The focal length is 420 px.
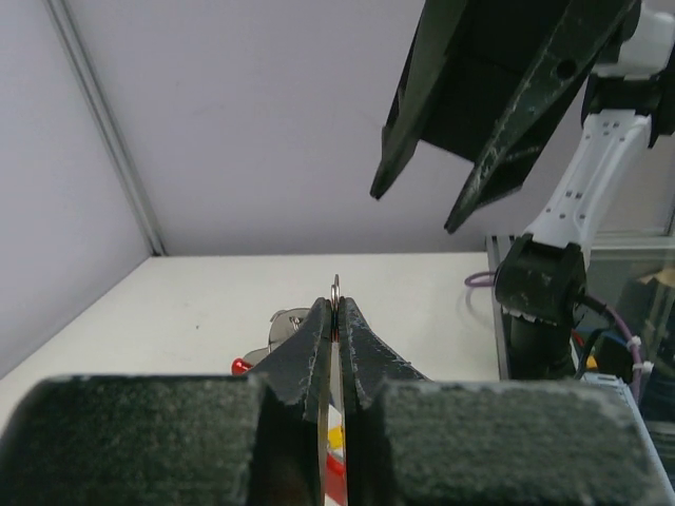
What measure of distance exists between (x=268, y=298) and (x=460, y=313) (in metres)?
0.307

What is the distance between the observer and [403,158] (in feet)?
0.606

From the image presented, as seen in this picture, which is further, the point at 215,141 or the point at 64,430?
the point at 215,141

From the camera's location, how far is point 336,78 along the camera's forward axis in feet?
2.194

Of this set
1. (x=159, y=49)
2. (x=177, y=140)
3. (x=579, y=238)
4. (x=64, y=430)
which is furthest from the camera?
(x=177, y=140)

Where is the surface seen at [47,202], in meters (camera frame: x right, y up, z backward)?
(-0.508, 0.095, -0.716)

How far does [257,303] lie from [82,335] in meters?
0.296

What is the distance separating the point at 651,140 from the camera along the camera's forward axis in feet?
1.490

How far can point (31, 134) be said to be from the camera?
69.0 cm

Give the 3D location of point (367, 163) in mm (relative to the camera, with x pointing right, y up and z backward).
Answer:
(52, 166, -735)

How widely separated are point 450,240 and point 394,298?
0.716ft

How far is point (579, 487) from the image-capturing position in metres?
0.029

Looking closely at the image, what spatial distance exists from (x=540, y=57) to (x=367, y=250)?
65.9 cm

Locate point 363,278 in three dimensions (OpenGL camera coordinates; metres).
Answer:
(0.043, -0.036, -0.698)

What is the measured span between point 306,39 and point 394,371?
26.68 inches

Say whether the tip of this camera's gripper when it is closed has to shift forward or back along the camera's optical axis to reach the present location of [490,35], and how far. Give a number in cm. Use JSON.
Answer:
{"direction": "forward", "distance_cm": 4.4}

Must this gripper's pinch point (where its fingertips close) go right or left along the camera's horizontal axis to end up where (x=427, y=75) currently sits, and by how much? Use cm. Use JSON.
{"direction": "right", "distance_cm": 3.9}

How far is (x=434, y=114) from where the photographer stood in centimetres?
22.4

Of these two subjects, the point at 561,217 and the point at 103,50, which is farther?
the point at 103,50

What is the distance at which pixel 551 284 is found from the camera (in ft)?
1.303

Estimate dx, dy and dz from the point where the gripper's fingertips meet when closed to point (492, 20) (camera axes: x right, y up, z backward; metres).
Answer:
(0.071, 0.128, -0.041)

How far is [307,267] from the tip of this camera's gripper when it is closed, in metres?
0.613

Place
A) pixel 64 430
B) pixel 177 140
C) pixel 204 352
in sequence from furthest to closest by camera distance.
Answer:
pixel 177 140 > pixel 204 352 > pixel 64 430

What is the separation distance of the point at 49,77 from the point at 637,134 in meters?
0.894

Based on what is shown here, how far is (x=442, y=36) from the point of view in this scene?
18.0cm

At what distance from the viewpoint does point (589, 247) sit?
1.374 feet

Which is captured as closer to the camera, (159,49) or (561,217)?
(561,217)
